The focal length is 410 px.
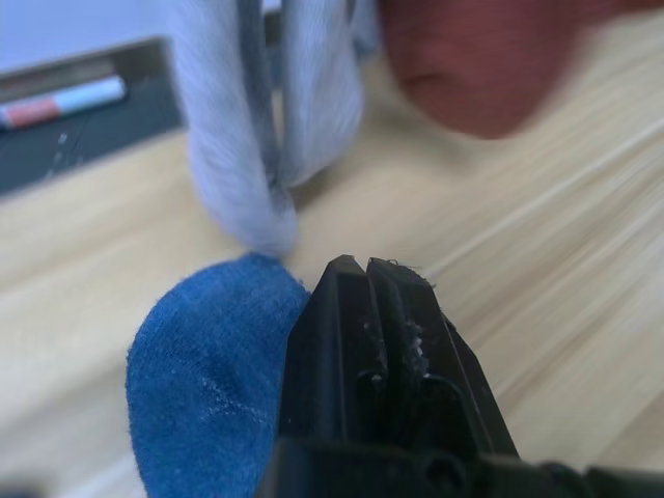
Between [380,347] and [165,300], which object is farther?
[165,300]

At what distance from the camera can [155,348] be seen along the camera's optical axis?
10.3 centimetres

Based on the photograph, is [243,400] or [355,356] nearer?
[355,356]

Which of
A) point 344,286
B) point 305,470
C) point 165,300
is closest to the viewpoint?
point 305,470

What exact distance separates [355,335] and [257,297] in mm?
48

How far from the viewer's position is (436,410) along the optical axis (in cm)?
6.1

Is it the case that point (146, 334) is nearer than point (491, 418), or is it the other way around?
point (491, 418)

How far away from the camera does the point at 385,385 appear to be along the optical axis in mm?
64

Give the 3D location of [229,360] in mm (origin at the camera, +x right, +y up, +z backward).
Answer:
(-24, -27, -99)

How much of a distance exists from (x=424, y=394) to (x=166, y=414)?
0.209ft

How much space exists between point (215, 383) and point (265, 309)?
2.1 cm

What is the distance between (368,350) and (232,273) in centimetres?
6.0

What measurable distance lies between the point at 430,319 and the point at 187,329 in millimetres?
63

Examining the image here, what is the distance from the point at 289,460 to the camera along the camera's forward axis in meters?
0.05

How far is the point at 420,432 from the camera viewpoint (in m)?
0.06

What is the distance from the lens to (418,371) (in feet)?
0.20

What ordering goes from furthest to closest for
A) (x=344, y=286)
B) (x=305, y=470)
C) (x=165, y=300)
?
(x=165, y=300), (x=344, y=286), (x=305, y=470)

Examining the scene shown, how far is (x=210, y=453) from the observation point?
0.293 feet

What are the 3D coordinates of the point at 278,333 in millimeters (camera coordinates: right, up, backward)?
(-12, -21, -101)

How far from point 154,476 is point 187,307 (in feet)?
0.13

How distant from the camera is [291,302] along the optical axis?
0.10 m

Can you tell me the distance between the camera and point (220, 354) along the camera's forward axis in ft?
0.33

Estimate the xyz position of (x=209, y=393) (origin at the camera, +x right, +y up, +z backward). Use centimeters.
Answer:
(-2.8, -3.4, -9.6)
